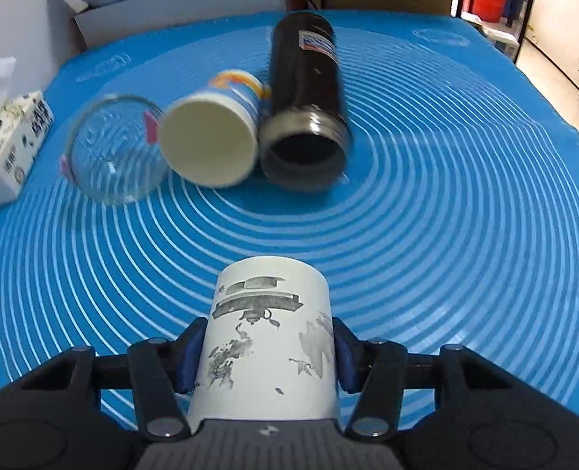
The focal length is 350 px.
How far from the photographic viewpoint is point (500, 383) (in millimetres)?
72

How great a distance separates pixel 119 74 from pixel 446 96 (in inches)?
15.88

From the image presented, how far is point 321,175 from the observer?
0.770ft

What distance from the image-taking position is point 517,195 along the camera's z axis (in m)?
0.25

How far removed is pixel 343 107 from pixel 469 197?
11.9 centimetres

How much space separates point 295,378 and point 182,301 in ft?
0.44

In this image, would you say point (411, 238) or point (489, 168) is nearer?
point (411, 238)

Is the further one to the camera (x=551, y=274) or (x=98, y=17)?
(x=98, y=17)

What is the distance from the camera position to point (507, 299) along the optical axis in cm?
19.7

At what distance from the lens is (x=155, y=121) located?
0.25 meters

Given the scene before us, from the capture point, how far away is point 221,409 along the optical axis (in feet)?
0.28

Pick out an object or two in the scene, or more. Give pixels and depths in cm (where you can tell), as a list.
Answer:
- tissue box (2, 152): 24.1 cm
- blue-and-white paper cup (214, 143): 22.7 cm
- glass bowl (114, 152)
- black flask (306, 101): 21.6 cm
- blue mat (432, 217): 23.6 cm

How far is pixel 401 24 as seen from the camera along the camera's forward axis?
444 millimetres

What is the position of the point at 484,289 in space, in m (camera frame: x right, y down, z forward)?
(0.128, 0.035, 0.202)

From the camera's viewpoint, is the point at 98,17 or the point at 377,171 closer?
the point at 377,171

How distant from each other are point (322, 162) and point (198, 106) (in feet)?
0.29

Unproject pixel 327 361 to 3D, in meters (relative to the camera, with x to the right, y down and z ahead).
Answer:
(0.012, 0.040, 0.104)

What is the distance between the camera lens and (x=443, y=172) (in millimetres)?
261
